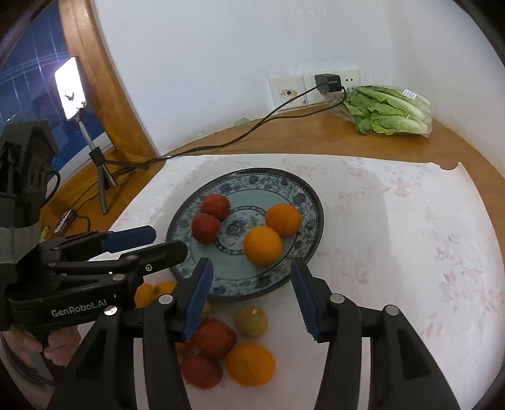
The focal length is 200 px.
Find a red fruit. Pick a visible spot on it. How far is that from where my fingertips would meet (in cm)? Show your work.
Where the fingertips would meet: pixel (254, 265), depth ≈ 12.9 cm
Red fruit: pixel (214, 204), depth ≈ 20.9 cm
Ahead = object depth − fingertip depth = 20.9 − 12.9 = 8.0 cm
Right of the fingertips ≈ -4.3 cm
Down from the fingertips ≈ -4.5 cm
Distance = √(ahead² + right² + down²) = √(8.0² + (-4.3)² + (-4.5)²) = 10.1 cm
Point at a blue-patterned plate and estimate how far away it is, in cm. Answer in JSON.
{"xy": [253, 190], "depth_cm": 24.8}
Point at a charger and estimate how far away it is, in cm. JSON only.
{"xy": [328, 83], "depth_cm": 33.7}
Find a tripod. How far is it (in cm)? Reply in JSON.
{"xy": [106, 180], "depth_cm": 37.6}
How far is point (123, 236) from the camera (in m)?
0.152
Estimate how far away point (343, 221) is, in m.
0.188
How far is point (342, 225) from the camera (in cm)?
18.5
